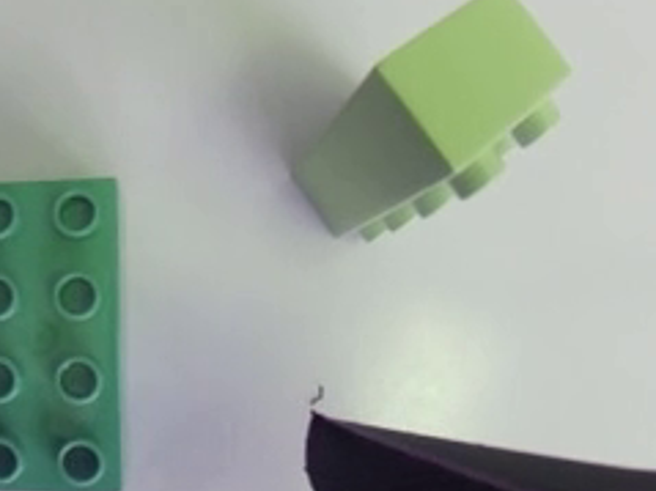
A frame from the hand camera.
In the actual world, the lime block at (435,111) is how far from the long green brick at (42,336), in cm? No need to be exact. about 8 centimeters
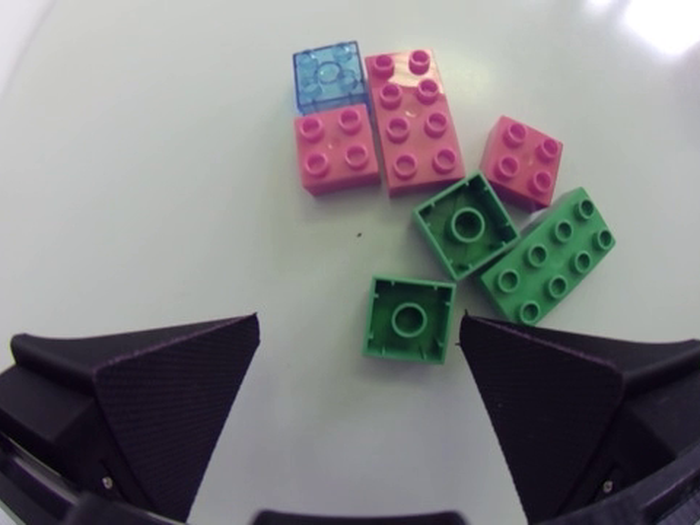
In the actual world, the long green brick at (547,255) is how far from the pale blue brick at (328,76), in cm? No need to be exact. about 12 centimeters
